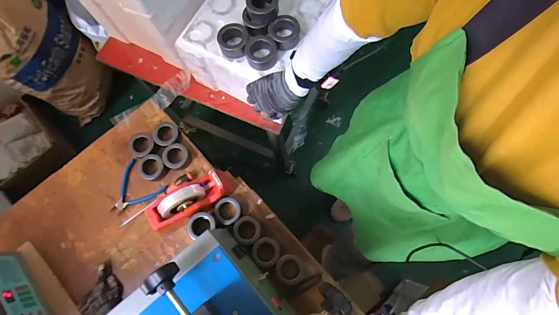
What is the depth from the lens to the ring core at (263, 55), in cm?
66.3
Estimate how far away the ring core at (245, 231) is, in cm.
76.9
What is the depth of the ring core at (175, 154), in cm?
81.8
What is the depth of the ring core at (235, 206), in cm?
77.7
